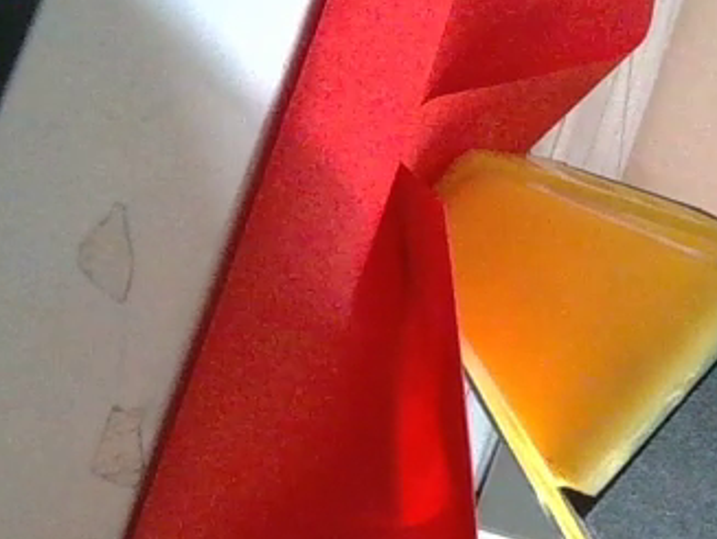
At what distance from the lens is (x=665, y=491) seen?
101mm

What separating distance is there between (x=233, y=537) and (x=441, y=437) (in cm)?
2.7

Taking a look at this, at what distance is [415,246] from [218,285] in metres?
0.029

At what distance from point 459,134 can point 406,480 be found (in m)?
0.045

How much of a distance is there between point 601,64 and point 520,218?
34 millimetres

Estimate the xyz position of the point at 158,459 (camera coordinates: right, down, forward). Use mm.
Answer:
(-17, 16, 75)

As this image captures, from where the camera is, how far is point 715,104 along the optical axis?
0.671 metres

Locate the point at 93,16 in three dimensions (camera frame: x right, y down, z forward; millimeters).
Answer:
(-14, -14, 50)

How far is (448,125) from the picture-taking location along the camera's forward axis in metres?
0.110

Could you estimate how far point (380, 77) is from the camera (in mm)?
83

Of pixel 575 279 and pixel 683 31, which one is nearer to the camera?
pixel 575 279

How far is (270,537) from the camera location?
0.286ft

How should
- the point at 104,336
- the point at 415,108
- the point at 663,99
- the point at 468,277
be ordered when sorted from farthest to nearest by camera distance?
the point at 663,99 → the point at 468,277 → the point at 415,108 → the point at 104,336

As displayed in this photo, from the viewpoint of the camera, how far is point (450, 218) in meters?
0.112

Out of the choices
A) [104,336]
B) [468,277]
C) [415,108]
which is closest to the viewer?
[104,336]

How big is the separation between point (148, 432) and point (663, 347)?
0.190 ft

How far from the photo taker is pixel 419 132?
0.336 ft

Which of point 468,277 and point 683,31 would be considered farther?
point 683,31

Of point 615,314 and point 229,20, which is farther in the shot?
point 615,314

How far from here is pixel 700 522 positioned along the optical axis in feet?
0.343

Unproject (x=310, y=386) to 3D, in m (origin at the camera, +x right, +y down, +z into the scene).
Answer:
(-0.005, 0.012, 0.086)

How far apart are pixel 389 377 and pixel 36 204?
2.07 inches

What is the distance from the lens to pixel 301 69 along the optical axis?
0.075 meters
